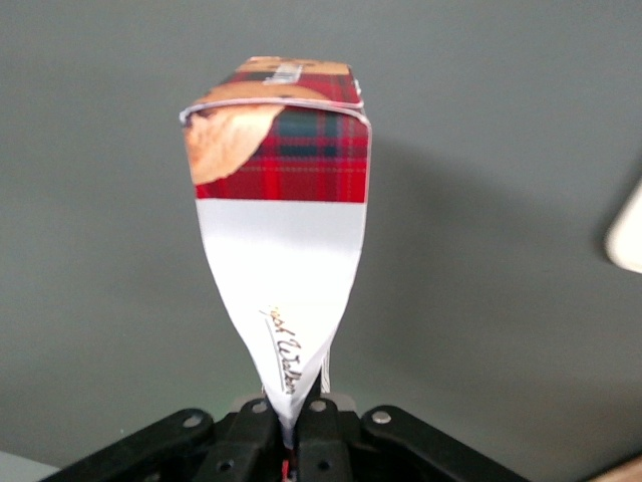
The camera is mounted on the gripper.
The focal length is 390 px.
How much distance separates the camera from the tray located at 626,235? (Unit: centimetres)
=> Around 38.0 centimetres.
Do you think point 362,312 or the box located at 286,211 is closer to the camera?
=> The box located at 286,211.
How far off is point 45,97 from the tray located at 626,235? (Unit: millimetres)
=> ~610 millimetres
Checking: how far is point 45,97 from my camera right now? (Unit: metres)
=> 0.409 metres or so.
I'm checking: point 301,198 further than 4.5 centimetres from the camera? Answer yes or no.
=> yes
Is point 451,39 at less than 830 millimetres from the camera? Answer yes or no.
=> yes
